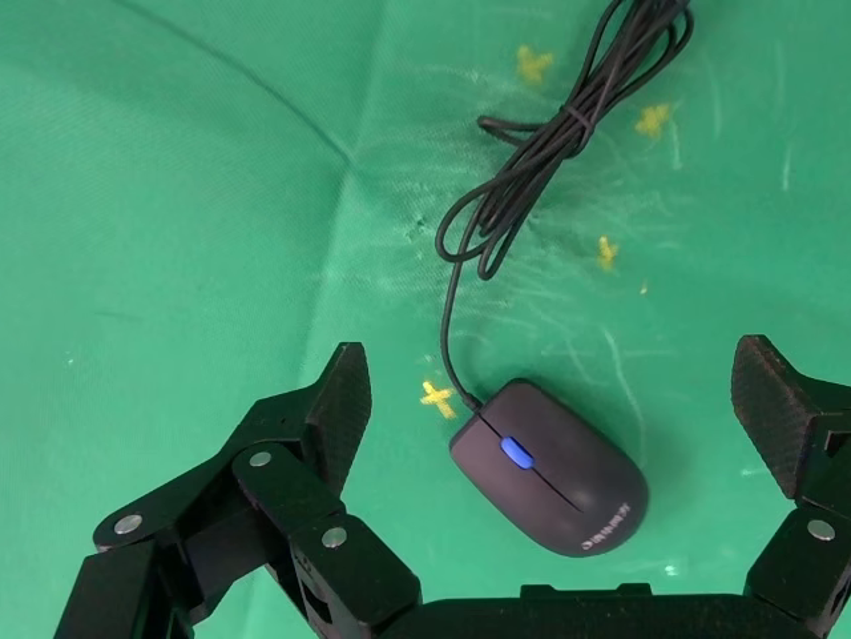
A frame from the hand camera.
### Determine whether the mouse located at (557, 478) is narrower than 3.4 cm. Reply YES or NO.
NO

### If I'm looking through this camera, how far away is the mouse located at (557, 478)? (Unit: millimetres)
276 mm

